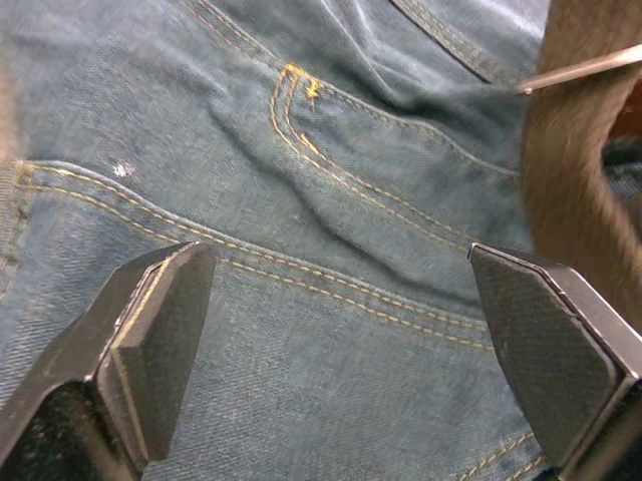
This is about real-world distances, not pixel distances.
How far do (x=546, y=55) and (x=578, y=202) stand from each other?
1.91 inches

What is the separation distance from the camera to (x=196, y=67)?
16.0 centimetres

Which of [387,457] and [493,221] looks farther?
[493,221]

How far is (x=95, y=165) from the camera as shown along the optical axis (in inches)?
5.68

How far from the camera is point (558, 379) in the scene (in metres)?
0.071

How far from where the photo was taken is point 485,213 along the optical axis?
0.166 metres

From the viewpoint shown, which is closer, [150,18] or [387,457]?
[387,457]

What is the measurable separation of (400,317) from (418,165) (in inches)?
2.53

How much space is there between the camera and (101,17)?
156mm

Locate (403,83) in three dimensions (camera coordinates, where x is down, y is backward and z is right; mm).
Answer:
(-70, -180, 38)

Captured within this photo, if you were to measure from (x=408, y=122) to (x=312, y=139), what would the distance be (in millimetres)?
45

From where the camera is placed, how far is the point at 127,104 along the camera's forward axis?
0.153 m

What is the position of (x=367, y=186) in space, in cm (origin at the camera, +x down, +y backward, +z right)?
(-2.0, -15.8, 1.9)

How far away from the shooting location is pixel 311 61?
0.564ft

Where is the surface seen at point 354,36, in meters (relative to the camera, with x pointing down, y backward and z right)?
(-0.093, -0.182, 0.016)

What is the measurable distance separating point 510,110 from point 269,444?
0.552ft

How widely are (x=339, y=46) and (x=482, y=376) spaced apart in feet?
0.487

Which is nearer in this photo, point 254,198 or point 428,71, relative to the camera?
point 254,198

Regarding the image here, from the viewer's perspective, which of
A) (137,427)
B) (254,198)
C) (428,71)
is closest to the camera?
(137,427)

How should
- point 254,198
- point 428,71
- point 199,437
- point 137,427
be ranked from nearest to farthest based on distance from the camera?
point 137,427, point 199,437, point 254,198, point 428,71

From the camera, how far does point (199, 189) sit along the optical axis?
147 millimetres

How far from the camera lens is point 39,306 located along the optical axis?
0.126 m

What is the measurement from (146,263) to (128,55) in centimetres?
11.4
